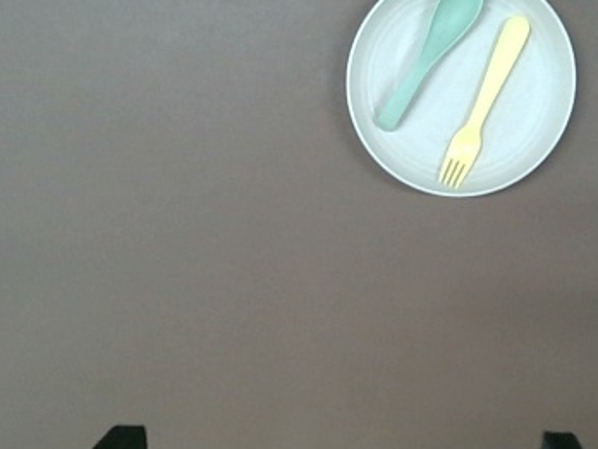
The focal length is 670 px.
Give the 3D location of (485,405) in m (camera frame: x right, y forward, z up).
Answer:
(0.183, 0.636, -0.177)

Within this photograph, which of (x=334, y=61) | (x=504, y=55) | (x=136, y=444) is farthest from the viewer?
(x=334, y=61)

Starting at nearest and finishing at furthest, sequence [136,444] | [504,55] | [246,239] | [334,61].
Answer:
[136,444], [504,55], [334,61], [246,239]

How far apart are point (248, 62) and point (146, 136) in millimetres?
120

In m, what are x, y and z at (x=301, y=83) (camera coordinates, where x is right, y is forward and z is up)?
(0.004, 0.617, 0.130)

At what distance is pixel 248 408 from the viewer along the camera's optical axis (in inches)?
26.84

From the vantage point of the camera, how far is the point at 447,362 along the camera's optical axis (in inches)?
25.03

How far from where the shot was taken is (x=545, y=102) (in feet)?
1.88

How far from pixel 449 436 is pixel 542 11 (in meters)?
0.41

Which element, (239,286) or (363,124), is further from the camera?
(239,286)

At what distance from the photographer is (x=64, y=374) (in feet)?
2.33

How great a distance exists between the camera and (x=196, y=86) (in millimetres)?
634

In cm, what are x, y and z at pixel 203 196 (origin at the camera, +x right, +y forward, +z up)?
(-8.8, 65.2, 2.6)

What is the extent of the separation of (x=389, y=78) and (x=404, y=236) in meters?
0.15

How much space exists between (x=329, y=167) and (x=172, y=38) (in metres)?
0.19

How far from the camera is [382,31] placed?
1.943 feet

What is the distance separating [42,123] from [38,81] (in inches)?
1.52

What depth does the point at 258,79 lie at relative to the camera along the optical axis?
0.62 meters

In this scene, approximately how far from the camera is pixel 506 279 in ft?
2.01

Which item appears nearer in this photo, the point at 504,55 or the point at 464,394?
the point at 504,55

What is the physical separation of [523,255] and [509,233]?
0.99 inches

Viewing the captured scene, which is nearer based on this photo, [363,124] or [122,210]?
[363,124]

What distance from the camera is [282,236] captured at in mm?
645
